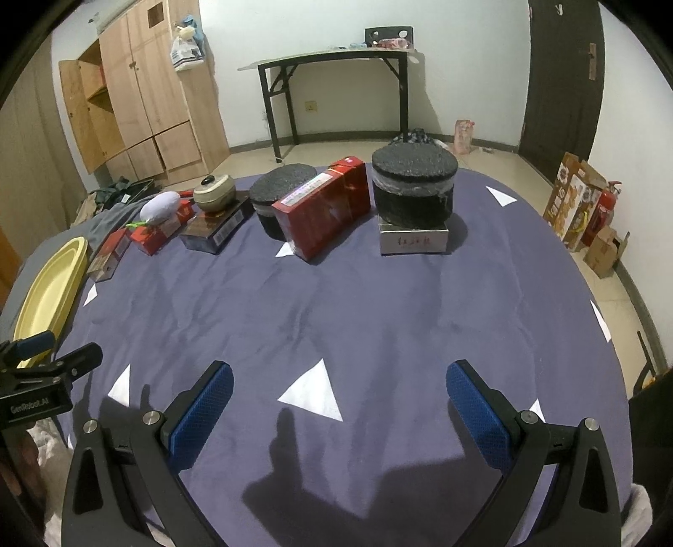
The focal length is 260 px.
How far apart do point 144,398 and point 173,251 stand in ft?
0.555

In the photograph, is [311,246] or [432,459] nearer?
[432,459]

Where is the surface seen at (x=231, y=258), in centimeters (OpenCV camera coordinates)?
(-9.8, -3.4, 22.5)

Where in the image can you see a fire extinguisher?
[604,211]

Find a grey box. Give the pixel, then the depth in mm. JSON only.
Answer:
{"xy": [414, 241], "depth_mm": 184}

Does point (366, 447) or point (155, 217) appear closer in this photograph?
point (366, 447)

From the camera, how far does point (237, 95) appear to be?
1.336m

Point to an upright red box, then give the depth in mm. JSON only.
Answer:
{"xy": [324, 211], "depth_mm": 192}

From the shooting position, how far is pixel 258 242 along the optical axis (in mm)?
233

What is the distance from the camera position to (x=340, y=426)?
131 millimetres

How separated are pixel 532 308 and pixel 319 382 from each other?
0.163 m

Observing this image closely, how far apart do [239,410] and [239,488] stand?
52 millimetres

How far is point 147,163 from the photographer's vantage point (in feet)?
4.406

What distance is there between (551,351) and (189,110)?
1.932 m

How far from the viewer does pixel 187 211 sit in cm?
27.6

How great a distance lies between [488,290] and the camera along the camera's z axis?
165mm

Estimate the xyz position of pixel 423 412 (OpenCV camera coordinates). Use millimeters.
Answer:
(50, 67, 128)

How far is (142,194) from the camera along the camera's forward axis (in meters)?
1.355

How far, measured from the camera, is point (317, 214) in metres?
0.189

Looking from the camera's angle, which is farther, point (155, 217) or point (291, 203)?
point (155, 217)
